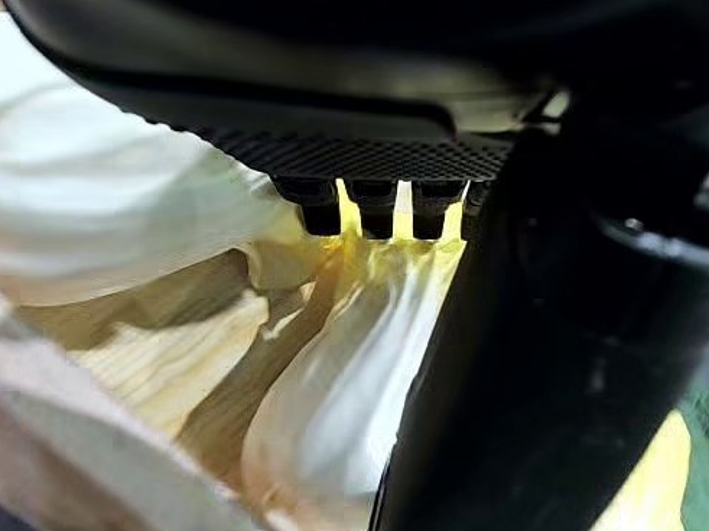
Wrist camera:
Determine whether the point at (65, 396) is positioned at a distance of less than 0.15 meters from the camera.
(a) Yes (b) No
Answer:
a
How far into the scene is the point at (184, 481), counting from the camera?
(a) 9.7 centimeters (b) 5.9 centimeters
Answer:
a
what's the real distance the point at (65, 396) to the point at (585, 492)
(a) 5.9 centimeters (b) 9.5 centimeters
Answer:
b
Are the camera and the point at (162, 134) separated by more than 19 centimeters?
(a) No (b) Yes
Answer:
a
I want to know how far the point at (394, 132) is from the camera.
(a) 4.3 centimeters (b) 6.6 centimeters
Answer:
b
